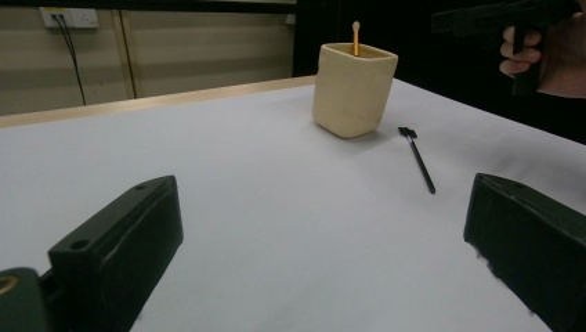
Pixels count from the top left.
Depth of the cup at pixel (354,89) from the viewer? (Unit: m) 0.374 m.
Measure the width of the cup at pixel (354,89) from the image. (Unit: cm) 9.6 cm.
